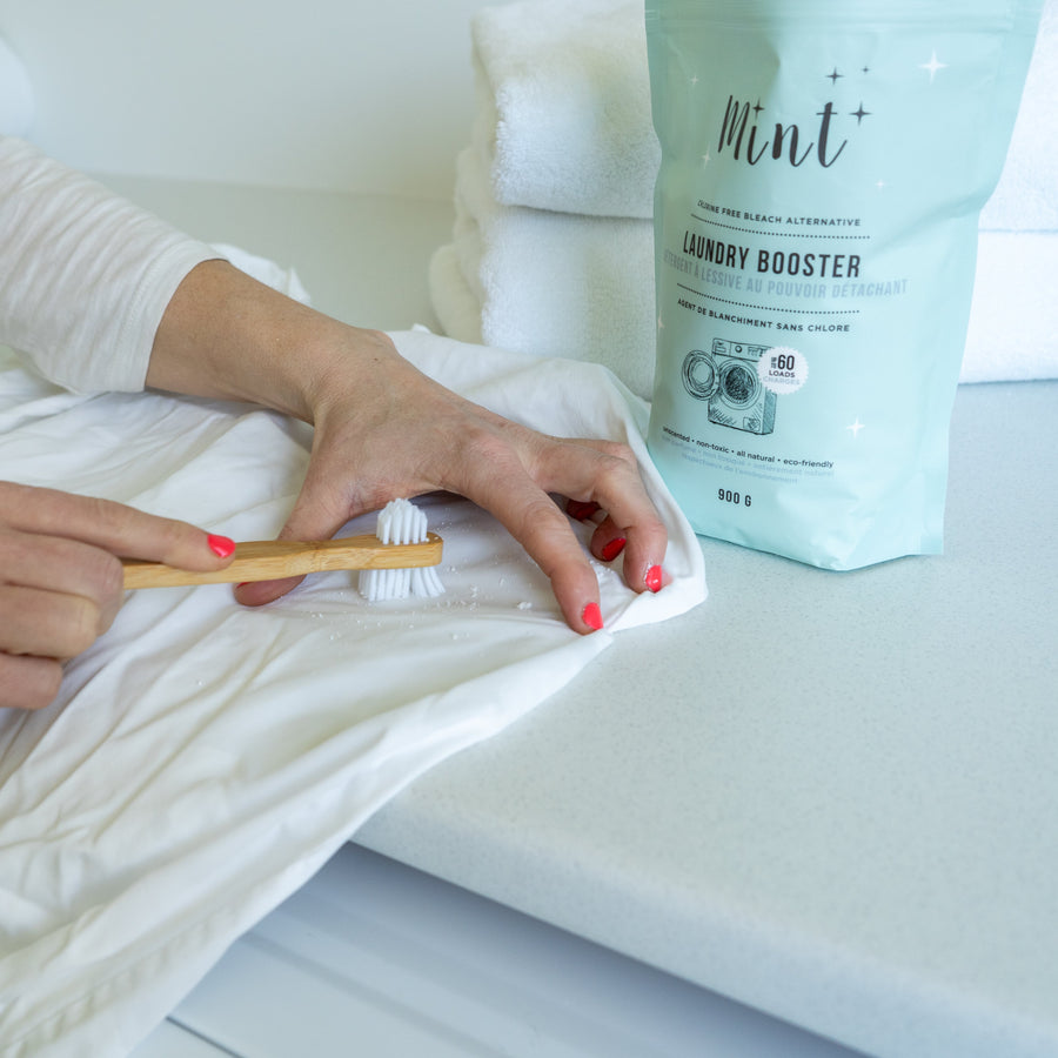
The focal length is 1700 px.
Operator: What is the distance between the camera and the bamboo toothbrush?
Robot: 0.650 m.
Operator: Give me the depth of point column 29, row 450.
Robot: 0.773 m.
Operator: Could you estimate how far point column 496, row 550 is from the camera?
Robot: 0.715 m.
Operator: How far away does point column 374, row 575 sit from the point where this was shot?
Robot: 0.670 m.
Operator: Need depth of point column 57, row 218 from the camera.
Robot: 0.808 m.
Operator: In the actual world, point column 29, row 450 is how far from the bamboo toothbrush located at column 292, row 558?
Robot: 0.189 m.
